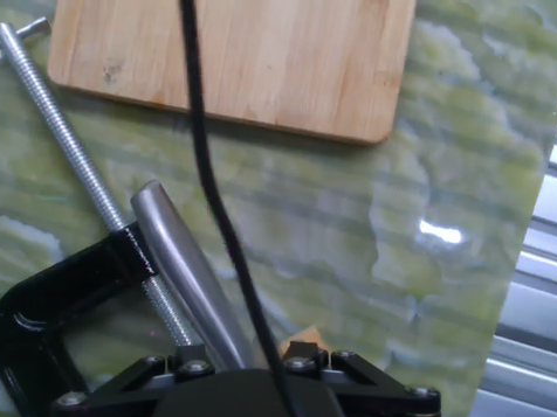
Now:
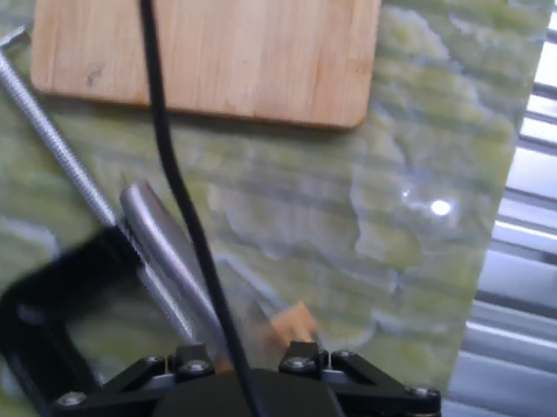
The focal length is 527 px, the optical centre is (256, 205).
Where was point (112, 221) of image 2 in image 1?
[120, 226]
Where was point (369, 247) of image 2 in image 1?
[387, 271]
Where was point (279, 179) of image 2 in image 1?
[296, 193]
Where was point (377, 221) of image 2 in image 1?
[396, 244]
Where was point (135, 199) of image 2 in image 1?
[147, 202]
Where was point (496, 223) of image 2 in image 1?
[521, 253]
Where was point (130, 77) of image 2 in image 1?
[150, 76]
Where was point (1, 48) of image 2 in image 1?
[19, 37]
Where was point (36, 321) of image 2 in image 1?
[32, 328]
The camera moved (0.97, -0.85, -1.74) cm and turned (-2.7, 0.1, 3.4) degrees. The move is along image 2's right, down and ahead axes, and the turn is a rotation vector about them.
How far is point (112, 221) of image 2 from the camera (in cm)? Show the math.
In image 1: (120, 226)
Lens distortion: small
With the camera's turn undone = (120, 226) rotated by (2.7, -0.1, -3.4) degrees = (120, 209)
Disparity in y = 209 − 221 = -12 px
Pixels from centre = 209 − 205 = 4 px
Depth = (focal length × move down − pixels from centre × move ahead) / disparity = (527 × (-0.85) − 4 × (-1.74)) / (-12) = (-447.95 − (-6.96)) / (-12) = -440.99 / (-12) = 36.7 cm
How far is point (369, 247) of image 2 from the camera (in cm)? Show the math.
In image 1: (387, 271)
Lens distortion: small
With the camera's turn undone = (387, 271) rotated by (2.7, -0.1, -3.4) degrees = (388, 238)
Disparity in x = 388 − 369 = 19 px
Pixels from centre = 388 − 256 = 132 px
Depth = (focal length × move right − pixels from centre × move ahead) / disparity = (527 × 0.97 − 132 × (-1.74)) / 19 = (511.19 − (-229.68)) / 19 = 740.87 / 19 = 39.0 cm
